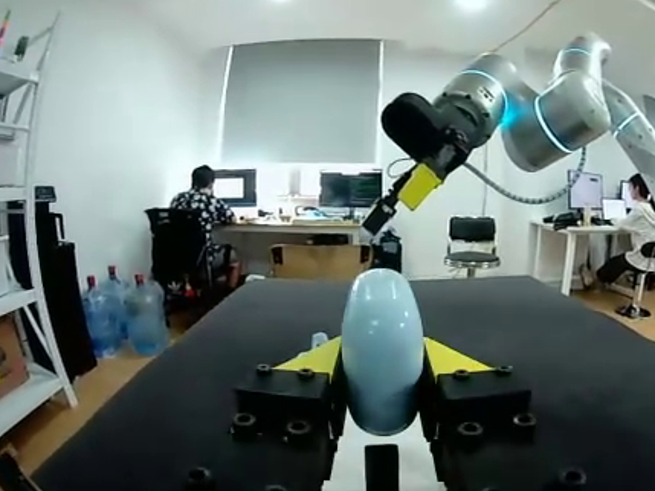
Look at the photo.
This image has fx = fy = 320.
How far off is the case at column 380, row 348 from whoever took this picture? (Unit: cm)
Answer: roughly 8.8 centimeters
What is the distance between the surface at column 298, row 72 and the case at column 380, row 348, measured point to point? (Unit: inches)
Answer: roughly 125.5 inches
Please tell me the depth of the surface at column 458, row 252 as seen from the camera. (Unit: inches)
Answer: roughly 79.4 inches
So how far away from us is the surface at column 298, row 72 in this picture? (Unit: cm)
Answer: roughly 277.8 centimeters
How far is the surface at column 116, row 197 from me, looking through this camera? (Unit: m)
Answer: roughly 1.945 meters
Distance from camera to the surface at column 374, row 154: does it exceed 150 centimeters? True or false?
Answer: true
